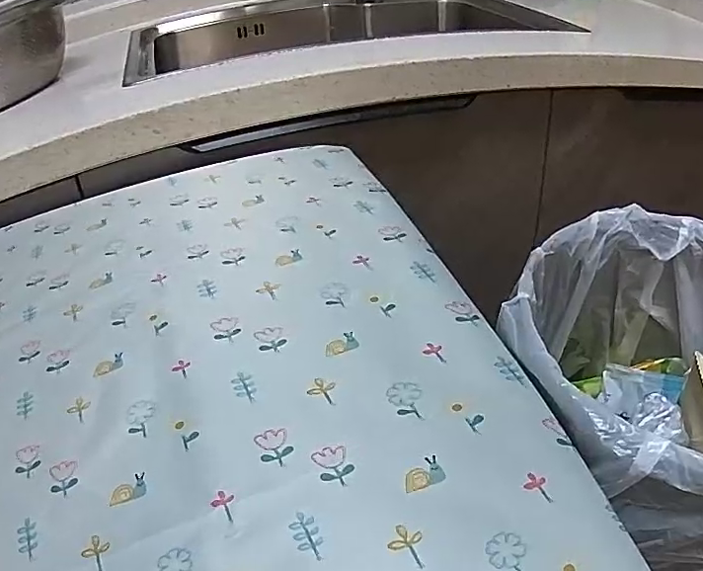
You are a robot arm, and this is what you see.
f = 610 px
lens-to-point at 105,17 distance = 933 mm
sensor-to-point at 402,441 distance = 272 mm
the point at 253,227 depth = 448 mm
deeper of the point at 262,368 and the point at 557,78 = the point at 557,78
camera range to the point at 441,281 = 373 mm
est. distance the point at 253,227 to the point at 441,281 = 153 mm
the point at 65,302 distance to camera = 398 mm
